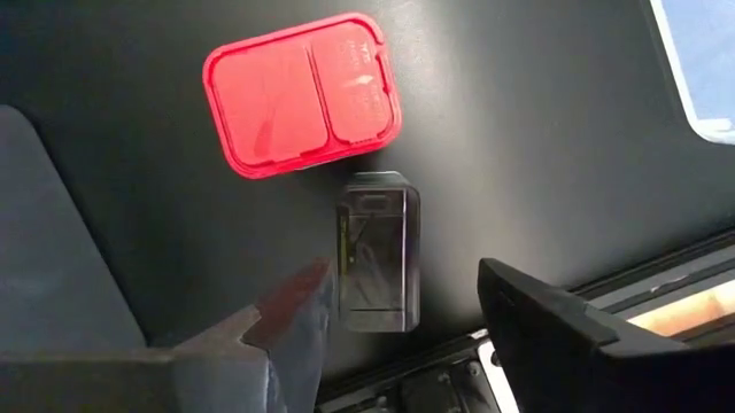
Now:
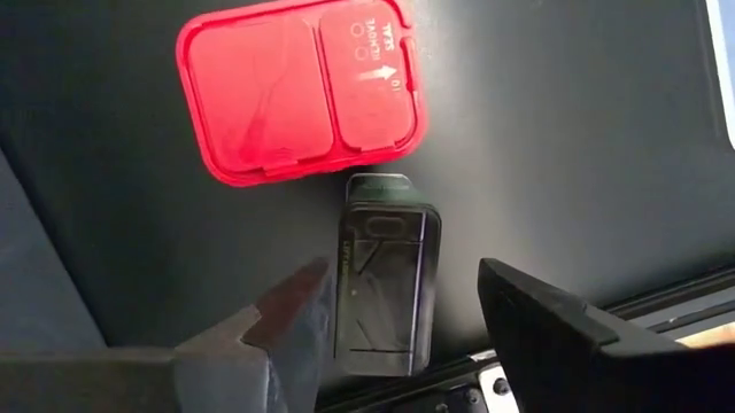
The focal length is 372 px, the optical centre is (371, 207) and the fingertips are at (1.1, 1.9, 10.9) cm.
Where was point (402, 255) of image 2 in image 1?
[389, 226]
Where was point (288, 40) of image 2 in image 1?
[288, 60]
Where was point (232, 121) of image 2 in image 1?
[247, 125]
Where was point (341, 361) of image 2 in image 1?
[345, 321]
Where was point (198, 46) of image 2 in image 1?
[219, 70]
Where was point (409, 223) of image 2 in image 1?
[393, 199]
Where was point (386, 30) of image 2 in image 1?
[363, 47]
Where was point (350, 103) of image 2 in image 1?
[339, 105]
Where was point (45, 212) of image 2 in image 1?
[90, 219]
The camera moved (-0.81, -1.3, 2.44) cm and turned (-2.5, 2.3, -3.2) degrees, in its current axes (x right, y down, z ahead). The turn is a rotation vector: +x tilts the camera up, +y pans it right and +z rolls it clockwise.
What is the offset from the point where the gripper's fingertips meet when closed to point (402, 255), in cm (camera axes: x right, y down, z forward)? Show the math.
Same point in image 1: (389, 226)
Lens distortion: small
Corrected for the turn = (389, 226) rotated by (2.5, -2.3, 3.2) degrees = (373, 210)
Disparity in y = 210 − 255 = -45 px
Pixels from centre = 210 − 207 = 3 px
Depth = (focal length × move down − pixels from centre × move ahead) / disparity = (372 × (-1.3) − 3 × 2.44) / (-45) = (-483.6 − 7.32) / (-45) = -490.92 / (-45) = 10.9 cm
Right of the camera = (x − centre x) × depth / focal length = (402 − 371) × 10.9 / 372 = 0.9 cm
Down from the camera = (y − centre y) × depth / focal length = (255 − 207) × 10.9 / 372 = 1.4 cm
From the fingertips = (right, down, depth) − fingertips = (0.9, 1.4, 10.9) − (1.1, 1.9, 10.9) = (-0.2, -0.5, 0.0) cm
Between the fingers? yes
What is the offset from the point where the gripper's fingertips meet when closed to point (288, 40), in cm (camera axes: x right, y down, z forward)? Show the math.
Same point in image 1: (288, 60)
Lens distortion: small
Corrected for the turn = (288, 60) rotated by (2.5, -2.3, 3.2) degrees = (280, 34)
Disparity in x = 280 − 288 = -8 px, too small to triangulate
Estimated depth ≈ 9.6 cm
Right of the camera = (x − centre x) × depth / focal length = (288 − 371) × 9.6 / 372 = -2.1 cm
Down from the camera = (y − centre y) × depth / focal length = (40 − 207) × 9.6 / 372 = -4.3 cm
From the fingertips = (right, down, depth) − fingertips = (-2.1, -4.3, 9.6) − (1.1, 1.9, 10.9) = (-3.2, -6.2, -1.3) cm
Between the fingers? no
